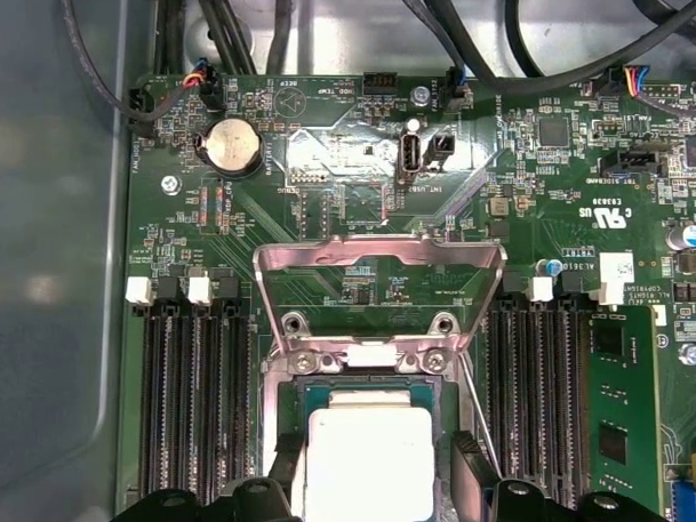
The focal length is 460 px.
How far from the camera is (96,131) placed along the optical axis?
6.08 inches

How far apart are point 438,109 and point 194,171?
0.317 feet

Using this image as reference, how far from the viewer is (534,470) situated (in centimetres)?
15.9

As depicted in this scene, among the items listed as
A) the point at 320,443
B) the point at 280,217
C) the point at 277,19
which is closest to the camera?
the point at 320,443

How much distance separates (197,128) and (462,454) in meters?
0.147

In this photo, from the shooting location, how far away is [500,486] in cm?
10.7

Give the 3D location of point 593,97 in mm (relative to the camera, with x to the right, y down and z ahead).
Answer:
(97, -65, 177)

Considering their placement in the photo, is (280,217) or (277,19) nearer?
(280,217)

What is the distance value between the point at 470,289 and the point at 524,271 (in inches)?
0.86

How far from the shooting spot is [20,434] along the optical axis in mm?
118

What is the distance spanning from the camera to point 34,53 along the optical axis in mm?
123

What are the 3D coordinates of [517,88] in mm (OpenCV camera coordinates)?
(62, -64, 166)

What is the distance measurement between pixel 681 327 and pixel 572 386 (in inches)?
1.99

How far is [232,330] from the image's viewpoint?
0.537ft

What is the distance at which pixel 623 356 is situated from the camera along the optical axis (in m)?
0.144

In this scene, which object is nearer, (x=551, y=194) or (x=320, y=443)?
(x=320, y=443)

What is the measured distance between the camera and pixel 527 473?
0.522ft
